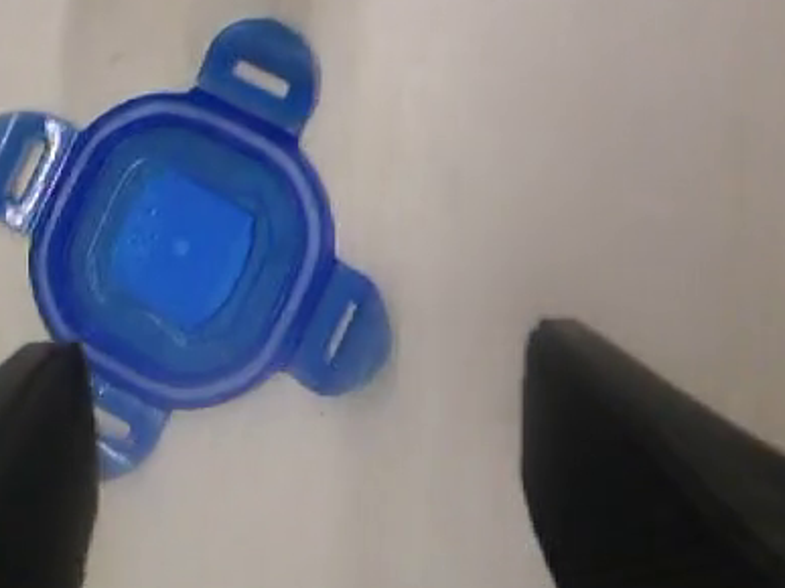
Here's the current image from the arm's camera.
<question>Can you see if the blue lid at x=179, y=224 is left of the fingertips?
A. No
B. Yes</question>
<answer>B</answer>
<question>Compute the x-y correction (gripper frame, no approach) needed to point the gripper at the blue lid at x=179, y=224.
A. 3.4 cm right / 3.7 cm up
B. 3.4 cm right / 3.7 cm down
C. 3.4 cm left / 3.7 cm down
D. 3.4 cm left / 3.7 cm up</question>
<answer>C</answer>
